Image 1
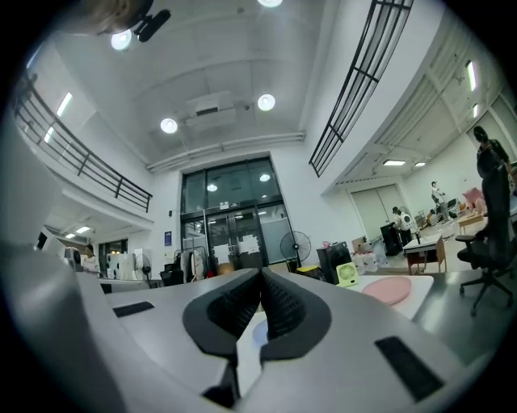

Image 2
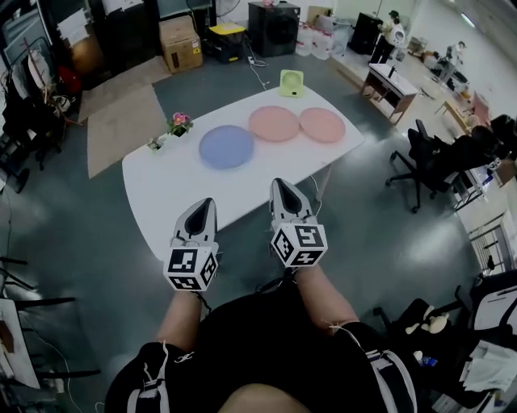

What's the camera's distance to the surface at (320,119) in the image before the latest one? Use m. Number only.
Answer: 3.24
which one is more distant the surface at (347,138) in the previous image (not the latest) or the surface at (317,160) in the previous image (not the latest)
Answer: surface at (317,160) in the previous image (not the latest)
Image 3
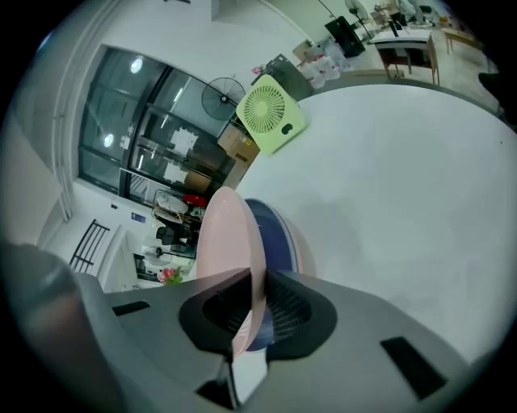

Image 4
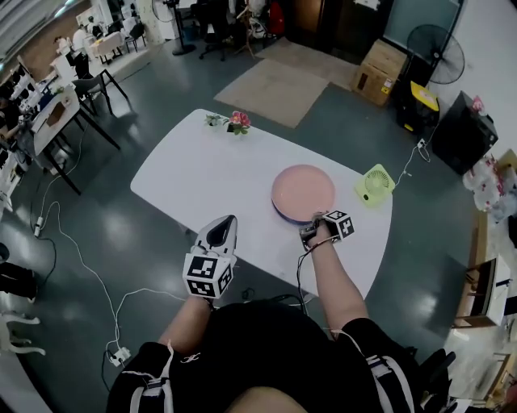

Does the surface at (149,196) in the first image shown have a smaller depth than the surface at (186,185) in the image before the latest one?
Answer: no
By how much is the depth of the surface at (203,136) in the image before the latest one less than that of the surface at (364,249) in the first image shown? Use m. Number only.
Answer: 0.49
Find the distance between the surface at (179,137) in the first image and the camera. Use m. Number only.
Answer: 3.99
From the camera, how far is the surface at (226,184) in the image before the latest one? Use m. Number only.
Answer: 3.36
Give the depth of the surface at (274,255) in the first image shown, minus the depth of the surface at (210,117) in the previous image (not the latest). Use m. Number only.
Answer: 1.34
